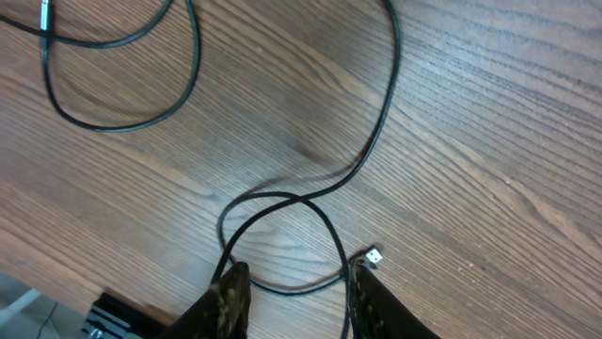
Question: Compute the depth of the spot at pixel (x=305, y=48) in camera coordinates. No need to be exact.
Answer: 24 cm.

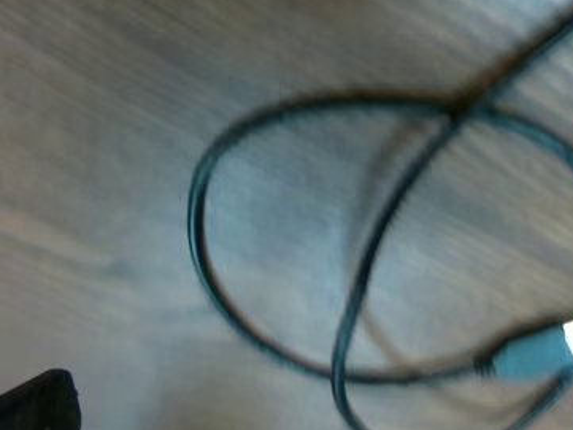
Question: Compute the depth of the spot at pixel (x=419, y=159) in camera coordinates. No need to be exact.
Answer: 16 cm.

